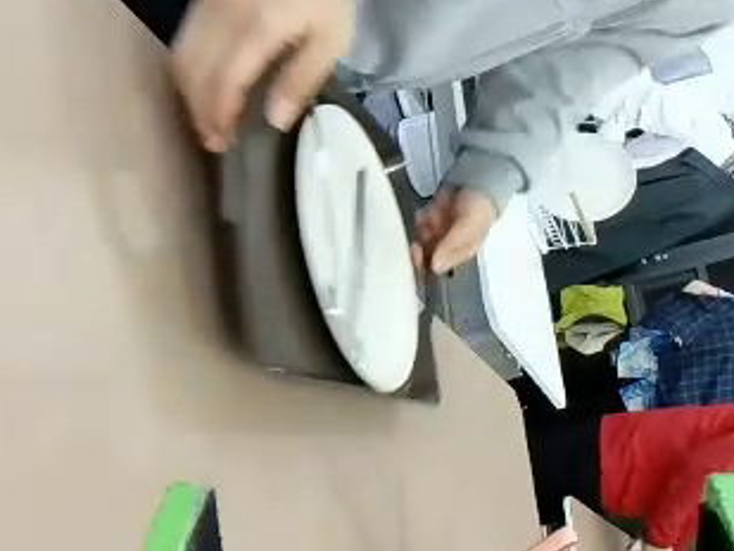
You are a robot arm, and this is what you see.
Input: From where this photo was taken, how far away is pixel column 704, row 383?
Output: Roughly 3237 mm from the viewpoint.
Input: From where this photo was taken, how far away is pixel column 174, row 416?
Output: Roughly 499 mm from the viewpoint.
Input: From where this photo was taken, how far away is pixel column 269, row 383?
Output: Roughly 616 mm from the viewpoint.
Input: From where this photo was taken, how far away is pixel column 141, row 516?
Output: Roughly 444 mm from the viewpoint.
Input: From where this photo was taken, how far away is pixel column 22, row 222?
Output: Roughly 414 mm from the viewpoint.
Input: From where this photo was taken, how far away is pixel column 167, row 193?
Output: Roughly 549 mm from the viewpoint.
